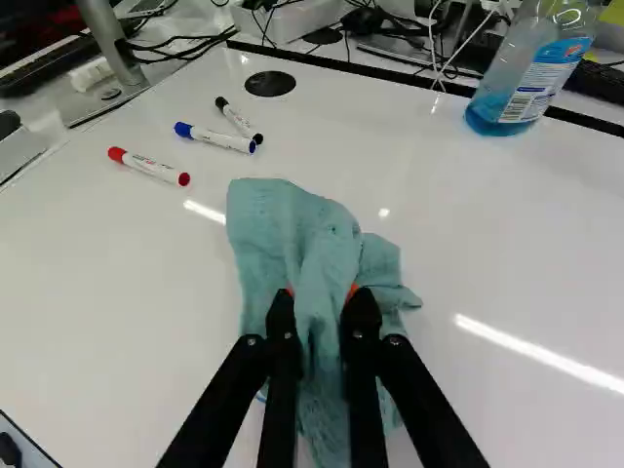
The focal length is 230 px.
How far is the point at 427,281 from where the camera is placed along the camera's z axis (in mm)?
218

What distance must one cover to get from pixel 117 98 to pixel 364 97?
492 millimetres

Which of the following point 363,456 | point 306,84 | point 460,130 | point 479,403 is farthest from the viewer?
point 306,84

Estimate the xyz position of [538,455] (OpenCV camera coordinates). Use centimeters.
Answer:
(14.9, 14.6, 15.0)

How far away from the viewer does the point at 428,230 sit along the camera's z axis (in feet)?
0.813

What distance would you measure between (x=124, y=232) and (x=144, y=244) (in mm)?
31

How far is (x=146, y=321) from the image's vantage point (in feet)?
0.648

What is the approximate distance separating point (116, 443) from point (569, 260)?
41.7cm

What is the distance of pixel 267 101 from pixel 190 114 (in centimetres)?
12.1

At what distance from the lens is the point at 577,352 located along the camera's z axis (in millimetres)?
185

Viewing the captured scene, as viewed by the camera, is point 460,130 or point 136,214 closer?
point 136,214

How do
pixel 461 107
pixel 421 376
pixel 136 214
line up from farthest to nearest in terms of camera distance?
pixel 461 107, pixel 136 214, pixel 421 376

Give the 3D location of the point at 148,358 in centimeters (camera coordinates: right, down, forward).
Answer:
(-13.6, 9.1, 18.2)

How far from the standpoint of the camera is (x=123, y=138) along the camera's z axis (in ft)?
1.077

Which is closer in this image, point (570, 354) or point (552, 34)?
point (570, 354)

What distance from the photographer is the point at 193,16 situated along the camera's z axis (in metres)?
0.719

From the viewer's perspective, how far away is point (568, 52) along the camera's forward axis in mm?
244

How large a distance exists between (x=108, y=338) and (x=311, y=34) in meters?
0.640

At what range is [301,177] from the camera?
0.288 meters

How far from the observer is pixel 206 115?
1.176 ft

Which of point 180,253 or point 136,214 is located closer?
point 180,253

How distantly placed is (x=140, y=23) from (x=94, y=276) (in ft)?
2.919

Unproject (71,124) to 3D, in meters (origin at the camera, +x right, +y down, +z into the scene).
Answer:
(-0.473, -0.226, 0.426)
